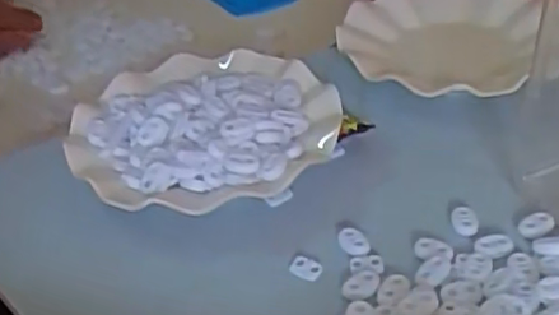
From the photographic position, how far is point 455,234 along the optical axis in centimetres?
45.1

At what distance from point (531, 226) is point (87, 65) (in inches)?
23.06

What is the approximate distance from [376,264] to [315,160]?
0.10 meters

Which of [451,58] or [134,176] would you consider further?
[451,58]

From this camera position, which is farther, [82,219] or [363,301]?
[82,219]

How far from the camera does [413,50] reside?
0.67m

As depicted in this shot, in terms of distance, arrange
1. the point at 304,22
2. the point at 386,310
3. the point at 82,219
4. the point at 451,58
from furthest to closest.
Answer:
the point at 304,22, the point at 451,58, the point at 82,219, the point at 386,310

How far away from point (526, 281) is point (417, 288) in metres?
0.06

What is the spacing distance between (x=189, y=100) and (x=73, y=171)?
0.310ft

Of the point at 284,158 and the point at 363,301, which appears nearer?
the point at 363,301

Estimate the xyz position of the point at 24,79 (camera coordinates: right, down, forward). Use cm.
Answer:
(-28.2, -8.6, 87.7)

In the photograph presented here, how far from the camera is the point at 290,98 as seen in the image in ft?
1.81

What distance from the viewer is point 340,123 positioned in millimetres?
534

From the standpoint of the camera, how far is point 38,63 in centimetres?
89.4

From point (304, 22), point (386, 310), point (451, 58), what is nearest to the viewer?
point (386, 310)

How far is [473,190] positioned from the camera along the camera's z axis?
19.32 inches

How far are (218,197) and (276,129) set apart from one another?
70mm

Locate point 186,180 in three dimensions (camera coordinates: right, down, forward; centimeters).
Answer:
(-5.8, 1.4, 49.4)

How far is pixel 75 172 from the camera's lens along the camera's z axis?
50.9cm

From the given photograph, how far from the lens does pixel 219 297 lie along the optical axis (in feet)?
1.41

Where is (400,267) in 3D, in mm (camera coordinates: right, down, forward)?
(68, 61, 435)

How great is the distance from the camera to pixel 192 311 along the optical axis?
424 millimetres

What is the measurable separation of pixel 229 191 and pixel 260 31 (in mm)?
409
